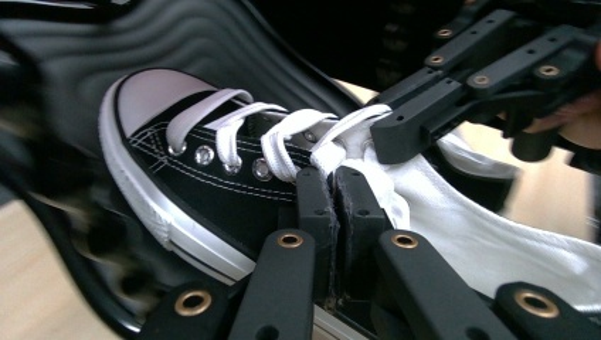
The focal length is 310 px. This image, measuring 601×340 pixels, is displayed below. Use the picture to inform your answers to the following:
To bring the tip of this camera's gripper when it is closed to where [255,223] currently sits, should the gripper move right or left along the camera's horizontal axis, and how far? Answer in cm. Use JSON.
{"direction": "left", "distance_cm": 2.7}

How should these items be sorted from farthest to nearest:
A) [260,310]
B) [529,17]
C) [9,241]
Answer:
[9,241] > [529,17] > [260,310]

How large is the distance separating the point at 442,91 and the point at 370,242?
0.083 m

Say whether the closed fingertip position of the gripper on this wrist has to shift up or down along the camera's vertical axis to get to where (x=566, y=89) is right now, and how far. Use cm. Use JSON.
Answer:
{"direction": "up", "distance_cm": 4.0}

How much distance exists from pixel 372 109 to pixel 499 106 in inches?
2.27

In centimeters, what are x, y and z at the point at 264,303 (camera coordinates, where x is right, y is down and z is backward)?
(-0.6, 2.3, -5.3)

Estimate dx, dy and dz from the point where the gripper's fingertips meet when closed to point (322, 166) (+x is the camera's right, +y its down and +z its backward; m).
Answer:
(-0.001, -0.009, -0.003)

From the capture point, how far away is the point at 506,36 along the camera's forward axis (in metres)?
0.151

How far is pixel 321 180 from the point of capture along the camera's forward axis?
0.100 meters

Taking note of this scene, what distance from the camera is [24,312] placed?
28.9 cm

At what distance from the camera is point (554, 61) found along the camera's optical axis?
0.119m

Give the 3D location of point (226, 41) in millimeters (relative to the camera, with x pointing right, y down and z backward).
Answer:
(-76, -131, -313)

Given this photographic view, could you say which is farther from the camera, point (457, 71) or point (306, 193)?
point (457, 71)

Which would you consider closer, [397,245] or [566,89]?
[397,245]

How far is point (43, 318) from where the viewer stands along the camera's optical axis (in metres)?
0.284

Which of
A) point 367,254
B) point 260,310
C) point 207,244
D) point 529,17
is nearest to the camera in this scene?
point 260,310

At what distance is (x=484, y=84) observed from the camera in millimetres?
125

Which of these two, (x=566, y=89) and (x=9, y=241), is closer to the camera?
(x=566, y=89)

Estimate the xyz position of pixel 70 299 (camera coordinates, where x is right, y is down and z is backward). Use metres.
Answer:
(-0.224, 0.126, -0.297)

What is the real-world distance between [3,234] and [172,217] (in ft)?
1.243

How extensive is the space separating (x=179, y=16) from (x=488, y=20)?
0.874 ft

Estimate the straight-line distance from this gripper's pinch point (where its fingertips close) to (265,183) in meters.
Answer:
0.026

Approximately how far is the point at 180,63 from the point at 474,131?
1.456 feet

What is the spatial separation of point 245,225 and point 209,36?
0.836 ft

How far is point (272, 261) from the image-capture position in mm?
64

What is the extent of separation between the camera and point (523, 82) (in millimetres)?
122

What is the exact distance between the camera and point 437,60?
0.492ft
